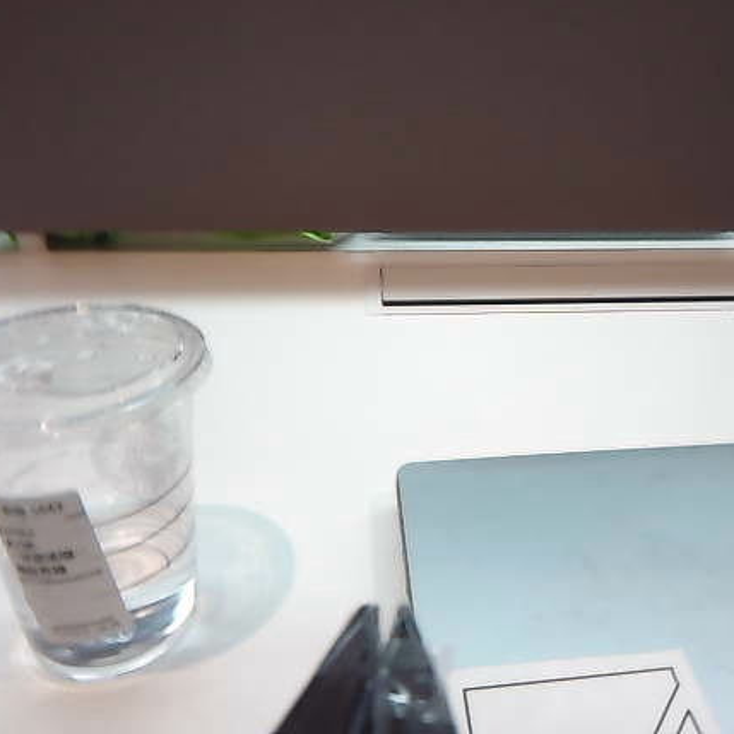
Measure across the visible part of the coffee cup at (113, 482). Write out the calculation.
Actual size ≈ 13.5 cm
Edge pixels: (22, 314), (187, 620)
Size in the image = √((187 - 22)² + (620 - 314)²) = 348 px
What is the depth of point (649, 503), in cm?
36.7
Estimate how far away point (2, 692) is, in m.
0.287
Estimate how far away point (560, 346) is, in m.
0.568
